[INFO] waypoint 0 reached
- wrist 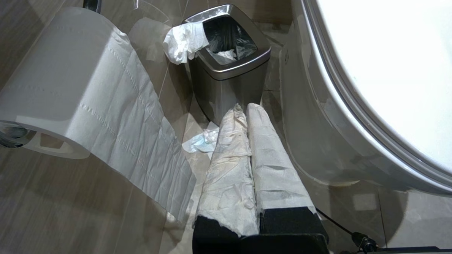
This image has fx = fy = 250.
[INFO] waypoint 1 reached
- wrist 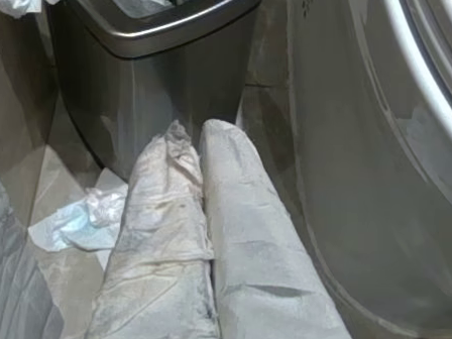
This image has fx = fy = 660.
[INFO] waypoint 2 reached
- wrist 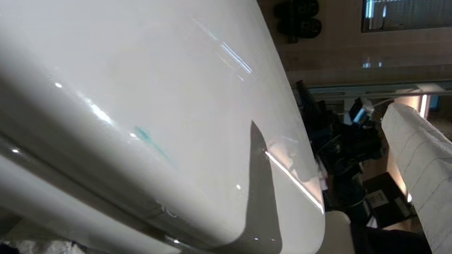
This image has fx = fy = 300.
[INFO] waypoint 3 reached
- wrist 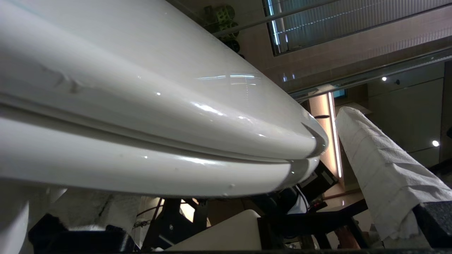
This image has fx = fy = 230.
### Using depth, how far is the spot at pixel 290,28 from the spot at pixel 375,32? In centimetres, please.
~52.8 cm

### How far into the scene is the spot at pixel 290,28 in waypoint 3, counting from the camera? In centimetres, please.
~146.0 cm

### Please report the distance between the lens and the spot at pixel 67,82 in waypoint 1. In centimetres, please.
~72.5 cm

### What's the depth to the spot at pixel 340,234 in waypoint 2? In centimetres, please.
~31.3 cm

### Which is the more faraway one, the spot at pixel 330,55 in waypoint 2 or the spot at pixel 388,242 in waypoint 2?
the spot at pixel 330,55 in waypoint 2

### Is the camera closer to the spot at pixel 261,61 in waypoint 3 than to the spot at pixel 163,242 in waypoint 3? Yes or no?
no

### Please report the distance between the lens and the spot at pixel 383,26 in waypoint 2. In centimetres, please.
~140.9 cm

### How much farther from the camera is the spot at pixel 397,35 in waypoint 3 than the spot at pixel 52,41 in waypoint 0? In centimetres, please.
125.8 cm

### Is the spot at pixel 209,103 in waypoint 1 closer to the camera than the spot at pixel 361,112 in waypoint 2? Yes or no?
no

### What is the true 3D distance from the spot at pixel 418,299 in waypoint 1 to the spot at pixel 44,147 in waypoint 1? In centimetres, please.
~49.8 cm

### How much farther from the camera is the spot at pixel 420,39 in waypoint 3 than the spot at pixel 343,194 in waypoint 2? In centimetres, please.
85.6 cm

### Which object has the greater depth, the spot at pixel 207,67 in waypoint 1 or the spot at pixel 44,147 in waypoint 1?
the spot at pixel 44,147 in waypoint 1

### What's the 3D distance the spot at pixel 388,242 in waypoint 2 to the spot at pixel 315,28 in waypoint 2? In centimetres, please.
~135.2 cm

